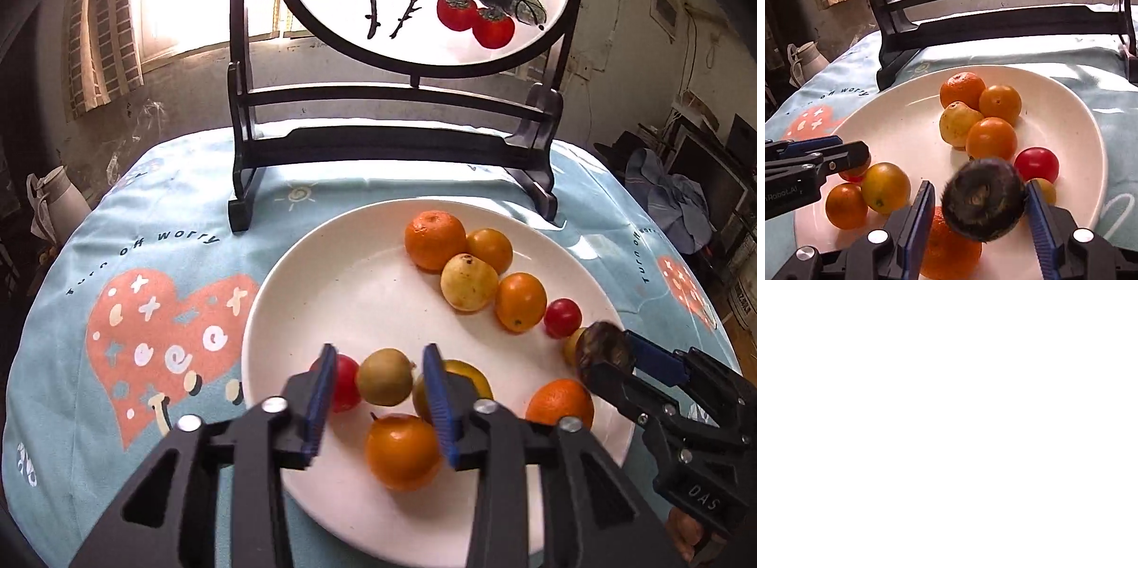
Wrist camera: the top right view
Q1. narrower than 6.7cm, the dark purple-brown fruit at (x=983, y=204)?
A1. yes

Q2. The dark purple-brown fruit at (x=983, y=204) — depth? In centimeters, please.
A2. 10.6cm

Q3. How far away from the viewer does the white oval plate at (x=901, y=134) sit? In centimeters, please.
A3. 26.0cm

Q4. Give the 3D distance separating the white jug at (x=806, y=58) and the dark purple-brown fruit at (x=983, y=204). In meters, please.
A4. 1.003m

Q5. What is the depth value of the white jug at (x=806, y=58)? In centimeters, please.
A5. 79.6cm

